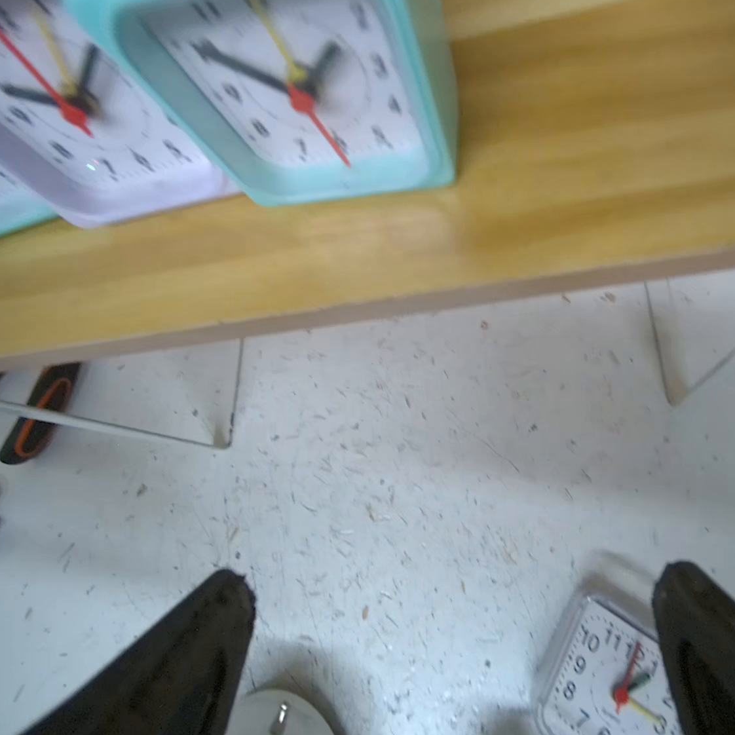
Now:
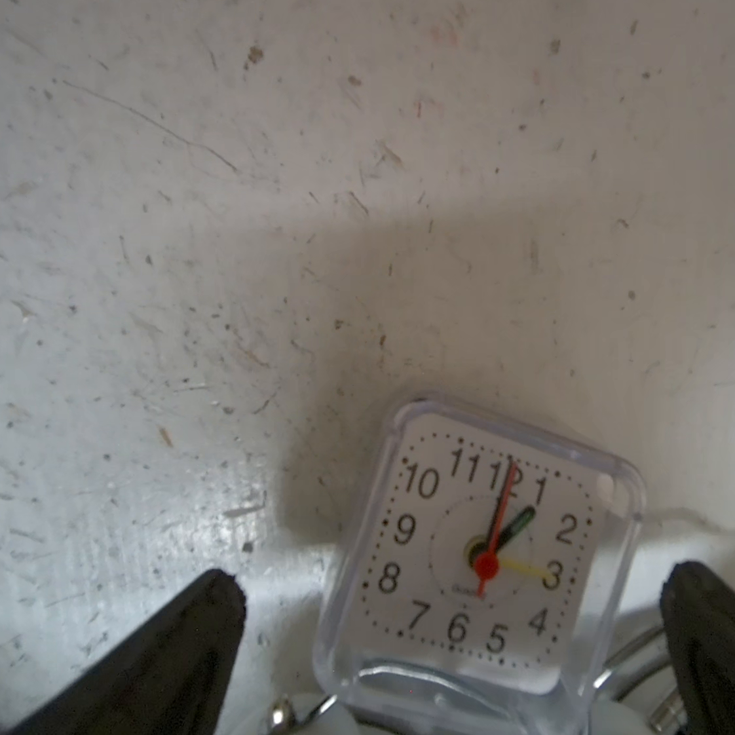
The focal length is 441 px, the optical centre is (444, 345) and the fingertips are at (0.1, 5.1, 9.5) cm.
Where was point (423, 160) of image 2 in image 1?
[600, 480]
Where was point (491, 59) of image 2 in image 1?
[635, 442]
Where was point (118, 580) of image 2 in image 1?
[422, 661]
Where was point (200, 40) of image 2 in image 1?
[513, 420]
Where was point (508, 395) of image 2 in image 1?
[638, 601]
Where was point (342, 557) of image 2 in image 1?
[538, 685]
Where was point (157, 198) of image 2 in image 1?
[484, 476]
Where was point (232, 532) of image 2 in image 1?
[481, 651]
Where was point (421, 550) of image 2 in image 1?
[587, 680]
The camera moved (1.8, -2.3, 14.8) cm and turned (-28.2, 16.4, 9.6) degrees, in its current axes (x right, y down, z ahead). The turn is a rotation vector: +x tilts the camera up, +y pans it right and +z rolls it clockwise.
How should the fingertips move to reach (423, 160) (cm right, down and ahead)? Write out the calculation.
In image 1: (600, 480)
Lens distortion: small, but non-square pixels can throw off triangulation
Depth by eye ≈ 11.2 cm
Right of the camera ≈ -0.5 cm
Down from the camera ≈ -4.4 cm
From the fingertips = (right, down, depth) − fingertips = (-0.5, -4.4, 11.2) − (0.1, 5.1, 9.5) = (-0.6, -9.5, 1.7) cm
If I closed now, would that point be between the fingertips? no
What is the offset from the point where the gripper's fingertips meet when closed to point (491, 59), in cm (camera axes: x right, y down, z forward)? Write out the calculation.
In image 1: (635, 442)
Lens distortion: small, but non-square pixels can throw off triangulation
Depth by eye ≈ 11.1 cm
Right of the camera ≈ 1.2 cm
Down from the camera ≈ -6.7 cm
From the fingertips = (right, down, depth) − fingertips = (1.2, -6.7, 11.1) − (0.1, 5.1, 9.5) = (1.1, -11.8, 1.6) cm
If I closed now, would that point be between the fingertips? no
